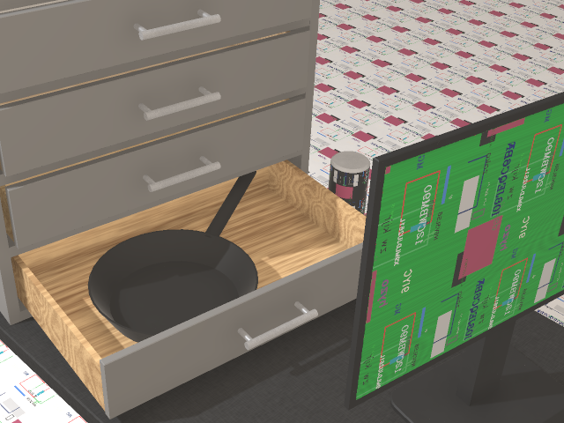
Q: Which of the monitor near (503, 243) and the spot at (206, 18) is at the front, depth-wise? Answer in a sentence.
A: Of the monitor near (503, 243) and the spot at (206, 18), the one in front from the camera's view is the monitor near (503, 243).
Q: Tell me the distance between the camera and the pan near (172, 274). Answer in a sentence.
A: Relative to the camera, the pan near (172, 274) sits at a depth of 4.3 feet.
Q: Quick one: depth of the can near (350, 178)? Answer in a sentence.
A: The range from the camera to the can near (350, 178) is 4.6 feet.
Q: Which has the larger distance to the camera, the spot at (247, 217) or the spot at (161, 159)? Answer in a sentence.
A: Out of the spot at (247, 217) and the spot at (161, 159), the one further from the camera is the spot at (247, 217).
Q: Given the spot at (200, 142) and the spot at (321, 155), return the one farther from the camera. Answer in a sentence.
A: Checking the spot at (200, 142) against the spot at (321, 155), the farther from the camera turns out to be the spot at (321, 155).
